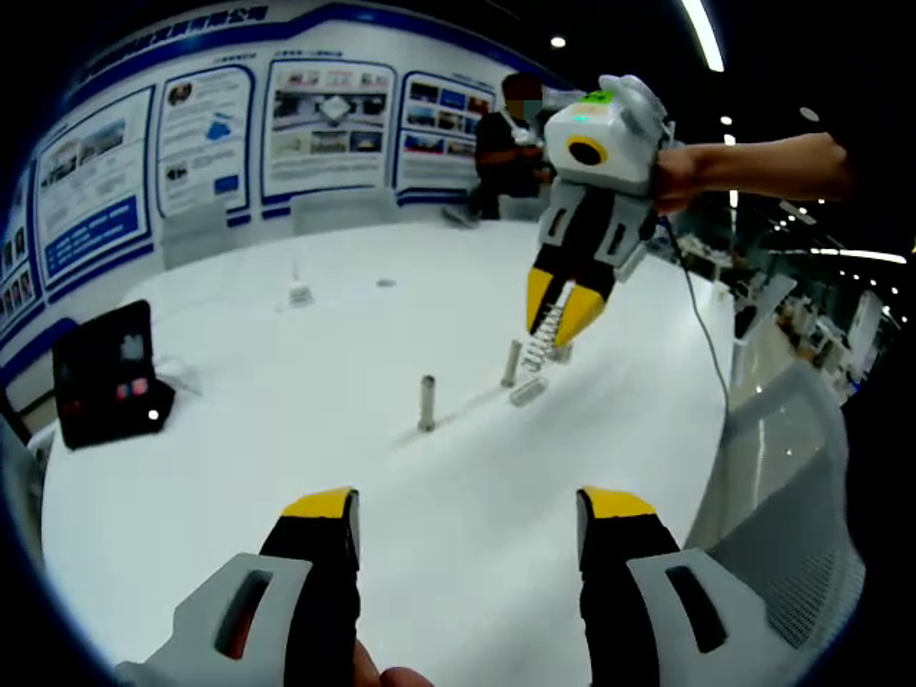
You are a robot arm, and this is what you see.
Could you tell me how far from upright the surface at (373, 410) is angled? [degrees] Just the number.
90

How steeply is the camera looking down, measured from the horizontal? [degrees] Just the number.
32

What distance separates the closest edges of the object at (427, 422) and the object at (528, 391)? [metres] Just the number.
0.096

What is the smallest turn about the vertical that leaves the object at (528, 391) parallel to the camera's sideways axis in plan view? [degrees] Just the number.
41

